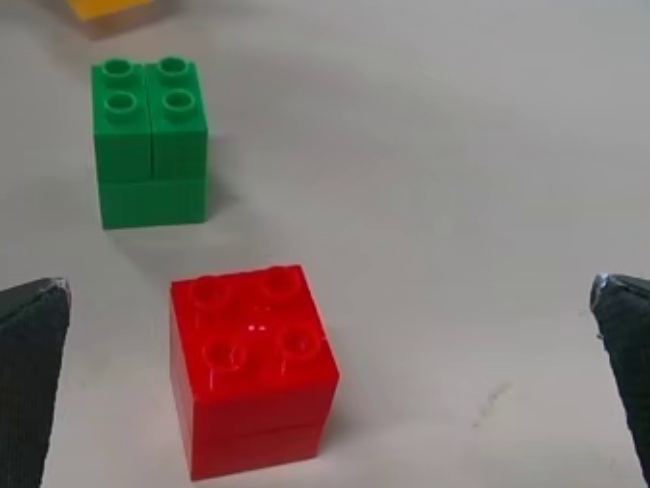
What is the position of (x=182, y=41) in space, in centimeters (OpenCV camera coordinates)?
(-5.3, -7.6, 28.1)

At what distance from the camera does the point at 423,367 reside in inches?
8.00

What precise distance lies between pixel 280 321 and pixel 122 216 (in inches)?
2.96

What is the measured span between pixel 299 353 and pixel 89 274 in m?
0.08

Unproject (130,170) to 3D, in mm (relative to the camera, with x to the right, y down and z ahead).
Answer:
(-53, -20, 204)

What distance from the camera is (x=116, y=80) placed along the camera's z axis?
0.667 ft

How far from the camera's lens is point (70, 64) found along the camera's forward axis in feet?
0.86

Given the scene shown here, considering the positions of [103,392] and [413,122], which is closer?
[103,392]

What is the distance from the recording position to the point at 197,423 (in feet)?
0.51

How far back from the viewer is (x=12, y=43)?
0.27 meters

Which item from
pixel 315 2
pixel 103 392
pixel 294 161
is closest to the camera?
pixel 103 392

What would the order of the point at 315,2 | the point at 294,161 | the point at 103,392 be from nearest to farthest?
1. the point at 103,392
2. the point at 294,161
3. the point at 315,2

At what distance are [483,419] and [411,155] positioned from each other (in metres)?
0.10

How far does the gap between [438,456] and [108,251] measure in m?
0.10

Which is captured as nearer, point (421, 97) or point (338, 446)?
point (338, 446)

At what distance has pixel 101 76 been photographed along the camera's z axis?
0.669 feet

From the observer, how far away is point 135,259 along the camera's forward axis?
21.3 centimetres

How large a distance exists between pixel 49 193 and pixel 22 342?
15.3cm

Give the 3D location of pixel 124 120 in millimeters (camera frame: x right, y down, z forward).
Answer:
(-53, -32, 196)

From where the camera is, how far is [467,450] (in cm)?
18.9

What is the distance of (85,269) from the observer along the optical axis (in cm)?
20.8

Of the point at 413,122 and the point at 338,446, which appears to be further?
the point at 413,122

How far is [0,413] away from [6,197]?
16.2 cm
